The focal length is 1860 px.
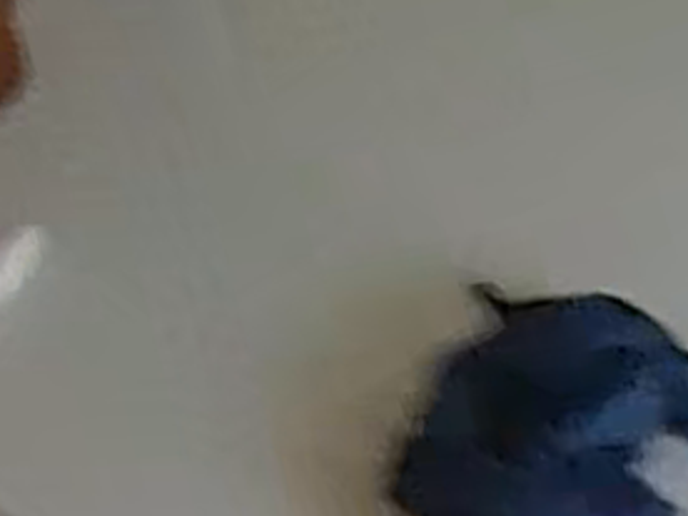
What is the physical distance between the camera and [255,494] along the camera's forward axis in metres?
0.770

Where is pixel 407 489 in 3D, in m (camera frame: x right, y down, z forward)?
(0.026, 0.093, 0.745)

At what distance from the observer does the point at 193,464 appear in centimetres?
80.1

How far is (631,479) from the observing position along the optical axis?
738mm

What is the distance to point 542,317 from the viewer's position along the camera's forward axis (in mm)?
796

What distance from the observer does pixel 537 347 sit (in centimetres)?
78.6

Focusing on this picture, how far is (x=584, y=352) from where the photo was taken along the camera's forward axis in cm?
77.5

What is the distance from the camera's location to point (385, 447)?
30.34 inches

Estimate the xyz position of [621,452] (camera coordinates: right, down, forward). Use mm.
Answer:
(112, 79, 743)

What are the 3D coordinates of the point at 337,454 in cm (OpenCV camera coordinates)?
(-0.3, 8.3, 77.9)

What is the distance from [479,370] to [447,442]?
4.4 centimetres

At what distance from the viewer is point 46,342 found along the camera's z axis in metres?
0.858

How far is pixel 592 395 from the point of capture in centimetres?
75.9
